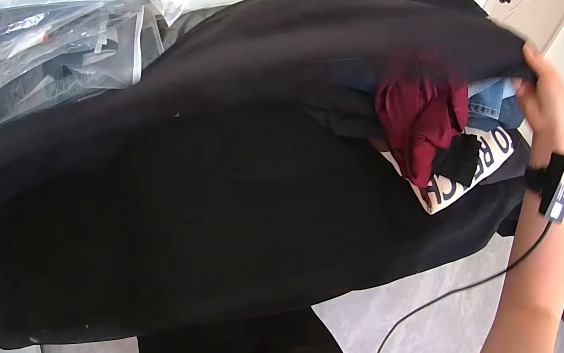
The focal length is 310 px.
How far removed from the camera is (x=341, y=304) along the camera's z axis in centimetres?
110.9

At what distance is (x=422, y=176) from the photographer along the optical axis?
454 millimetres

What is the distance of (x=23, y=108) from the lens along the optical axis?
31.2cm

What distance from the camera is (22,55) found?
26.8 centimetres

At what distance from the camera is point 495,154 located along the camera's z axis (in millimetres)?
494

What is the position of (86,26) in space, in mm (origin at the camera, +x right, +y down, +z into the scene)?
(-240, -202, 303)

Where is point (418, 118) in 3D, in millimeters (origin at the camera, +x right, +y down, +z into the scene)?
(225, -96, 461)

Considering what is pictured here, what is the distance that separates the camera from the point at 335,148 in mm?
518

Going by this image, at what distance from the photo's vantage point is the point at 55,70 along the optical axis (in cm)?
30.8

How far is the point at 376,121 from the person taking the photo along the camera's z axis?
54.0 centimetres

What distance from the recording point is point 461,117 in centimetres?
44.3
